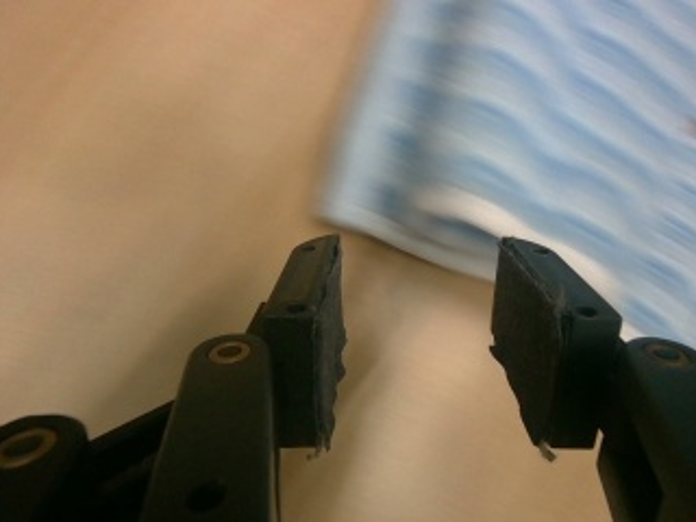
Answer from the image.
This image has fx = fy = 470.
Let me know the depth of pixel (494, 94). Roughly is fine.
Maybe 174 mm.
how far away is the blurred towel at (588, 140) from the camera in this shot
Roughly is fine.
Close to 177 mm.
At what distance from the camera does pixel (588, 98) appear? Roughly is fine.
Maybe 181 mm.
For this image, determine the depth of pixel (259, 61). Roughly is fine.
Maybe 163 mm.
